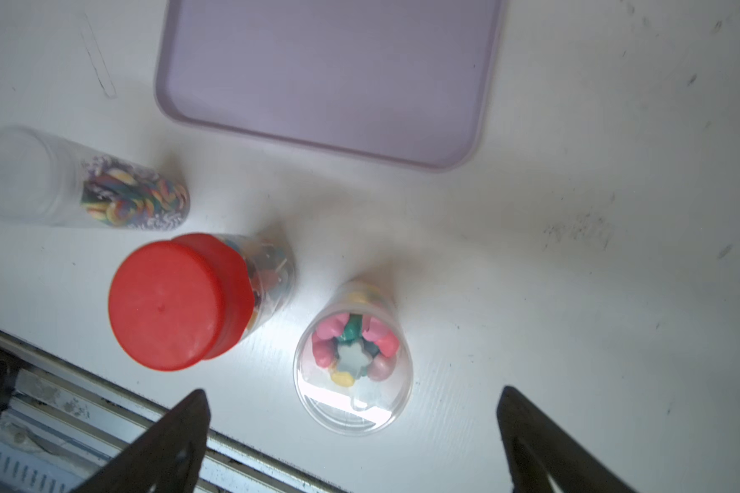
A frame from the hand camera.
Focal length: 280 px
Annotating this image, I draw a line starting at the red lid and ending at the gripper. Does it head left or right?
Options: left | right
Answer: right
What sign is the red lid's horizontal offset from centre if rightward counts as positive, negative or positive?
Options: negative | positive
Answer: negative
